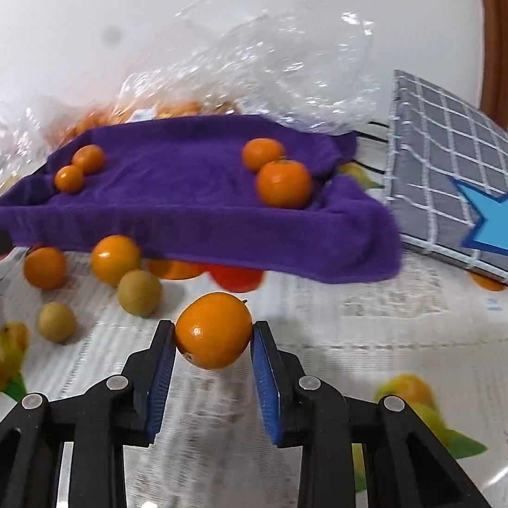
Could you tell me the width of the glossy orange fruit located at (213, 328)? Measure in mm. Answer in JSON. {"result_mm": 32}
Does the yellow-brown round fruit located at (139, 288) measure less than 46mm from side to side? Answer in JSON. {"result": true}
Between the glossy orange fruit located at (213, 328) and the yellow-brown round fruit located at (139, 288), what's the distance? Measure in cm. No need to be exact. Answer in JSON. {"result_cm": 7}
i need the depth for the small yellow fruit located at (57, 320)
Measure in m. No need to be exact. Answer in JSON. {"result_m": 0.15}
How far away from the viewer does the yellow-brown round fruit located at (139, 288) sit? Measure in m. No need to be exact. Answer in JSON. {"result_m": 0.16}
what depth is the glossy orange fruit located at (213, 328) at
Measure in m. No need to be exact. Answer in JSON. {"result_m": 0.10}
